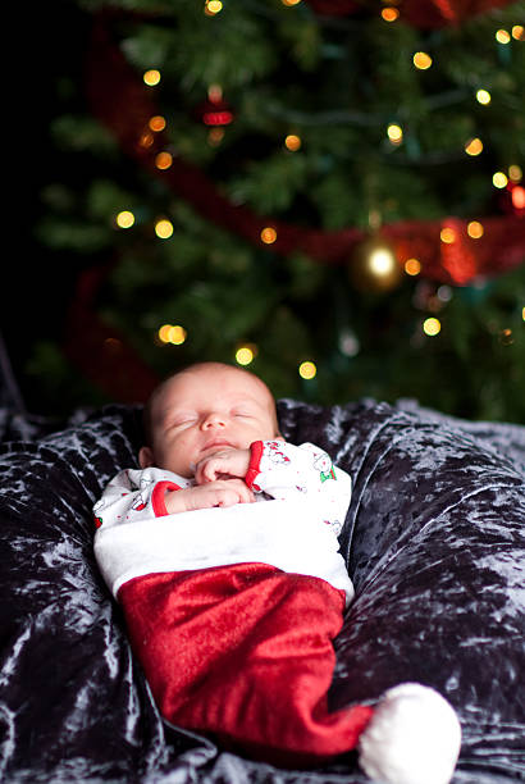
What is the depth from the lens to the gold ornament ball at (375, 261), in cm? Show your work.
Edges: (375, 237), (376, 291)
True span parallel to the image plane ≈ 16.3 cm
Span in pixels = √((376 − 375)² + (291 − 237)²) = 54 px
Focal length ≈ 810 px
Distance = focal length × true span / span in pixels = 810 × 16.3 / 54 = 244.5 cm
